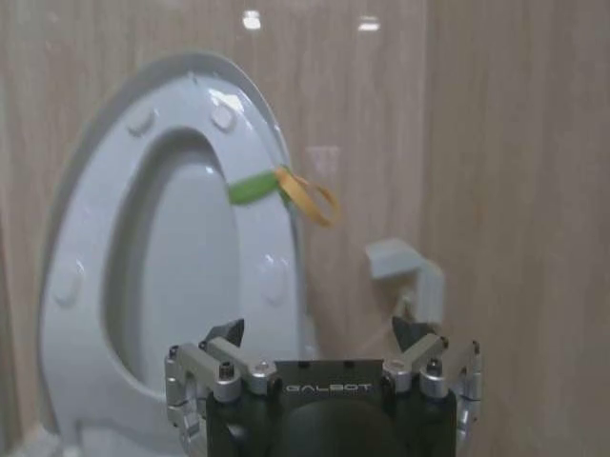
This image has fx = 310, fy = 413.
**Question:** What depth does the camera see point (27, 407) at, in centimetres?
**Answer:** 83.2 cm

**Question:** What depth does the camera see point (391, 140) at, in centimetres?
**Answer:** 77.9 cm

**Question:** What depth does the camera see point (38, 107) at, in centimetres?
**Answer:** 75.7 cm

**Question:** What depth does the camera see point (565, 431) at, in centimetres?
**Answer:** 35.6 cm

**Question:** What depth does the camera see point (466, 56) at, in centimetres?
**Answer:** 57.6 cm

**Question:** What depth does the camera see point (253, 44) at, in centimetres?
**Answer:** 75.1 cm

